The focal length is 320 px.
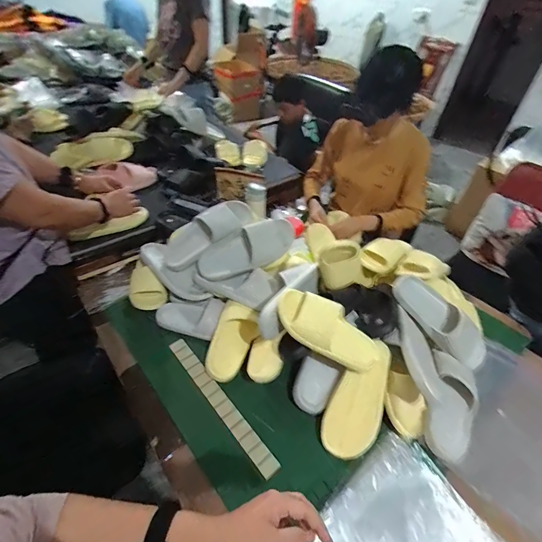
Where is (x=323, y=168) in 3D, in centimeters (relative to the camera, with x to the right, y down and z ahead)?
(21.2, -41.5, 128.0)

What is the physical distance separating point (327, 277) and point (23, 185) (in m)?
0.663

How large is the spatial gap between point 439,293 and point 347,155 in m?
0.604

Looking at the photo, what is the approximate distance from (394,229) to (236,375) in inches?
30.73

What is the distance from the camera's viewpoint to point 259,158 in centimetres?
133.5

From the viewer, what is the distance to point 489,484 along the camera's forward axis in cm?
81.9

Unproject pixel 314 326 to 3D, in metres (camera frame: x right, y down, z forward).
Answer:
(0.089, 0.112, 0.639)

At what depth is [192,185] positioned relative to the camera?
1.170m

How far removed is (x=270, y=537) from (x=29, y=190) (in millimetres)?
727

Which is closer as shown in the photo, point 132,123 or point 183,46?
point 132,123

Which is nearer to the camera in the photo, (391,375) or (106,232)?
(391,375)

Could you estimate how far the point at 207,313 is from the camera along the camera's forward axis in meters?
0.853

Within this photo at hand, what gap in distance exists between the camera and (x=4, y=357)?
1.460 m

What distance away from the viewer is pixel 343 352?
65.5 cm

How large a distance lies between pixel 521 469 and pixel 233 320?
0.814 meters

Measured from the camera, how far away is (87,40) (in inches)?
65.92

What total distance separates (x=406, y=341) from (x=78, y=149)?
3.994ft

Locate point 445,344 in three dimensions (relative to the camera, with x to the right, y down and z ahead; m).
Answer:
(0.409, 0.172, 0.740)

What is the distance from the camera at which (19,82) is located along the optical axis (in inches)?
75.56

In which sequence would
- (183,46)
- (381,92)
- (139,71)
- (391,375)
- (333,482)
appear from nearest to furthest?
(333,482) < (391,375) < (381,92) < (183,46) < (139,71)

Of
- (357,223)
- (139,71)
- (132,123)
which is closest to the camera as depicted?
(357,223)

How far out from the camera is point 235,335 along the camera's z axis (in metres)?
0.782

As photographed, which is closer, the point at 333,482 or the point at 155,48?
the point at 333,482
